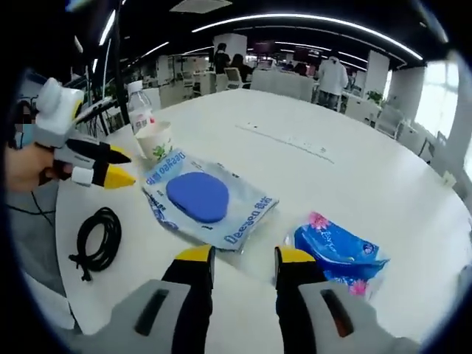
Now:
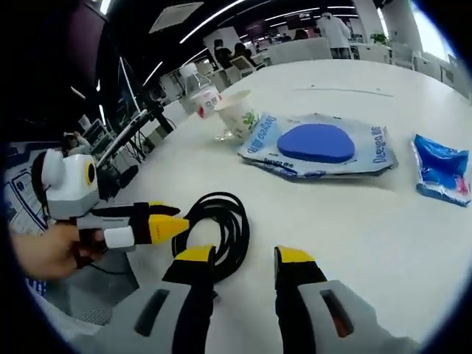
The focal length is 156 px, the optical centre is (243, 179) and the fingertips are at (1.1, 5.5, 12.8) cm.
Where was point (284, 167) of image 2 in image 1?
[158, 208]
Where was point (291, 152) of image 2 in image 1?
[170, 197]
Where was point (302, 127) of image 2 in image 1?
[197, 174]
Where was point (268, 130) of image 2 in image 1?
[172, 167]
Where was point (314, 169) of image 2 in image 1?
[173, 220]
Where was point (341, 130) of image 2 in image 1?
[226, 192]
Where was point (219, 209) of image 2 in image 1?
[108, 219]
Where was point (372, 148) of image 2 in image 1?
[239, 222]
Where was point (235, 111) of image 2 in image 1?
[148, 143]
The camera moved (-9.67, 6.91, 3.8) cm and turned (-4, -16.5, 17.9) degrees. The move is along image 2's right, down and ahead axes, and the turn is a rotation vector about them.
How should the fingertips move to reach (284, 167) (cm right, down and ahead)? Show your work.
Match in image 1: (158, 208)
Lens distortion: too large to triangulate
Depth ≈ 18.9 cm
Right of the camera = (x - centre x) · depth / focal length = (284 - 243) · 18.9 / 156 = 5.0 cm
Down from the camera = (y - centre y) · depth / focal length = (167 - 179) · 18.9 / 156 = -1.5 cm
Offset = (right, down, depth) - fingertips = (5.0, -1.5, 18.9) - (1.1, 5.5, 12.8) = (3.9, -7.0, 6.1) cm
Between the fingers? no
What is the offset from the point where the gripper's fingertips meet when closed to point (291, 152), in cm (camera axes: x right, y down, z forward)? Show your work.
Match in image 1: (170, 197)
Lens distortion: too large to triangulate
Depth ≈ 19.7 cm
Right of the camera ≈ 6.4 cm
Down from the camera ≈ -3.5 cm
Offset = (right, down, depth) - fingertips = (6.4, -3.5, 19.7) - (1.1, 5.5, 12.8) = (5.3, -9.0, 6.9) cm
Between the fingers? no
